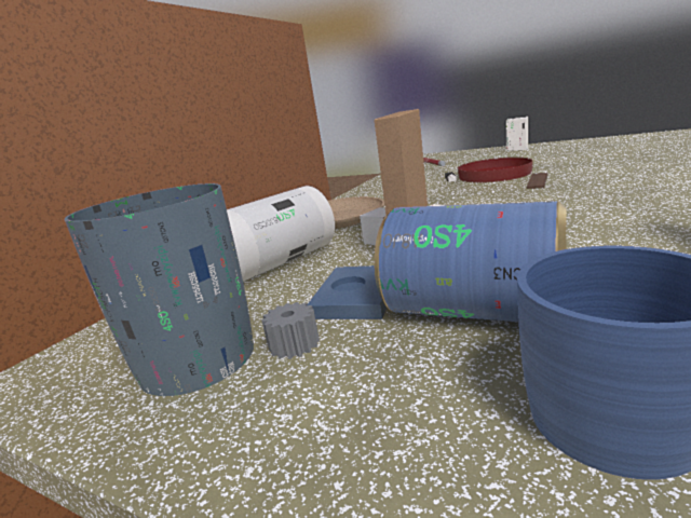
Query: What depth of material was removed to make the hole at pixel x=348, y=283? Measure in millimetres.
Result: About 5 mm
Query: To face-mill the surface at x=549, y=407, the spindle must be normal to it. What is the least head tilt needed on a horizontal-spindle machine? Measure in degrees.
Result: About 6°
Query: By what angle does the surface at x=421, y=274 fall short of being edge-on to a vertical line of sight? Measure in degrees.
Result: About 9°
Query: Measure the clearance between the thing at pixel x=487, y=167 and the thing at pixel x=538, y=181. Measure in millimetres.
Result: About 7 mm
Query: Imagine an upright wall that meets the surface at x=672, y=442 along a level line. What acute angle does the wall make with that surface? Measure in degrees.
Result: About 6°
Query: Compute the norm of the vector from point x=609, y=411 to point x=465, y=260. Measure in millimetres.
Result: About 112 mm
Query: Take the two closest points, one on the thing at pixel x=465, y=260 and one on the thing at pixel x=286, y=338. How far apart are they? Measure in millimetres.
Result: About 44 mm
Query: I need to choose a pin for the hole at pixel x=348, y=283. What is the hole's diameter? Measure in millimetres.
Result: About 28 mm
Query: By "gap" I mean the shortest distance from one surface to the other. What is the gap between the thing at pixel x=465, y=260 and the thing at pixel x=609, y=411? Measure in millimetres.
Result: About 19 mm
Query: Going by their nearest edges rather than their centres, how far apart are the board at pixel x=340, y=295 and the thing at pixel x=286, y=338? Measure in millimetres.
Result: About 18 mm
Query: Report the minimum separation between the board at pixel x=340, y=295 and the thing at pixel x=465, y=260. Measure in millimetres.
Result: About 4 mm
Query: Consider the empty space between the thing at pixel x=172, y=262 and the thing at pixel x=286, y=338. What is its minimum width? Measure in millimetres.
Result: About 9 mm
